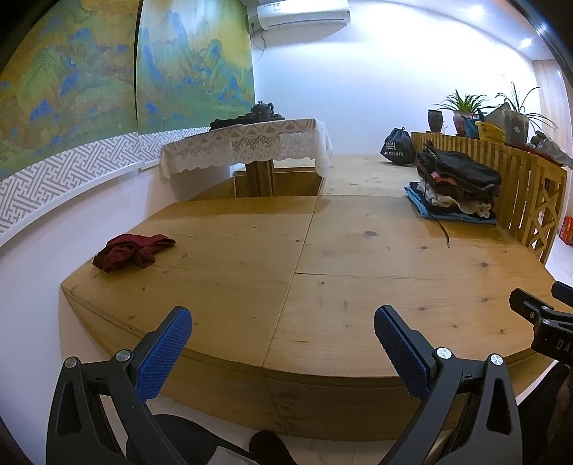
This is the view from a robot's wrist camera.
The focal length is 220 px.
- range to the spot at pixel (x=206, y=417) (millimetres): 411
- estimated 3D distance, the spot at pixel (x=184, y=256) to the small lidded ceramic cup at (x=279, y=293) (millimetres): not in view
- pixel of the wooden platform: (x=322, y=250)
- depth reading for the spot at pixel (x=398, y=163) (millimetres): 1341
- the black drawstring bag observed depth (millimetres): 1268
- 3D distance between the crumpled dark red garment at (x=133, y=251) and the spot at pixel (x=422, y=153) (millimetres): 887
